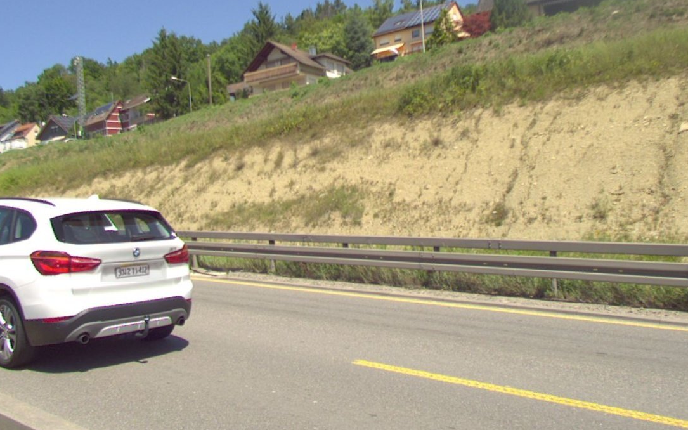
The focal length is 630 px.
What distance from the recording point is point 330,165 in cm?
2132

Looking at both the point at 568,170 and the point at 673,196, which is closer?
the point at 673,196

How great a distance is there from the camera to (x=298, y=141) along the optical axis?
24322mm

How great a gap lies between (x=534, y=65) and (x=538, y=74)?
0.57 metres

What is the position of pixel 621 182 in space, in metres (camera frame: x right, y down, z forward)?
(6.28, -0.73, 14.72)

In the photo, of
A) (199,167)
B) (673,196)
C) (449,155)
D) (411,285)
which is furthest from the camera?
(199,167)

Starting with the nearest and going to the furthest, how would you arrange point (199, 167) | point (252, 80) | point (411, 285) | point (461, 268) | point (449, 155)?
point (461, 268) < point (411, 285) < point (449, 155) < point (199, 167) < point (252, 80)

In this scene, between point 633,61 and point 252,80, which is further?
point 252,80

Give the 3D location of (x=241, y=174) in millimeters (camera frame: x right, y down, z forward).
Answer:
(-3904, -1497, 23769)

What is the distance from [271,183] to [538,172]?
9.39 meters

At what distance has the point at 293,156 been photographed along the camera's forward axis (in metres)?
23.3

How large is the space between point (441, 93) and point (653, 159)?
8640mm

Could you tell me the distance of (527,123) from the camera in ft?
60.9

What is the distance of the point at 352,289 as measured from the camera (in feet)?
37.3

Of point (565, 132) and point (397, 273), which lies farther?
point (565, 132)

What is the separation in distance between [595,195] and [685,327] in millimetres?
7230

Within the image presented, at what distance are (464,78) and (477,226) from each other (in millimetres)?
8414

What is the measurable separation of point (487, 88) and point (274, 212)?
8212 millimetres

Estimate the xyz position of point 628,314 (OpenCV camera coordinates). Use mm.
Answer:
(3746, 1275, 8627)

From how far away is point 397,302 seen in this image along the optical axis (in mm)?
9870

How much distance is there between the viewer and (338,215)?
1822 cm

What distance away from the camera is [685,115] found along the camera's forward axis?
15930mm

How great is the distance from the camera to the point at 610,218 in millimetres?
13703
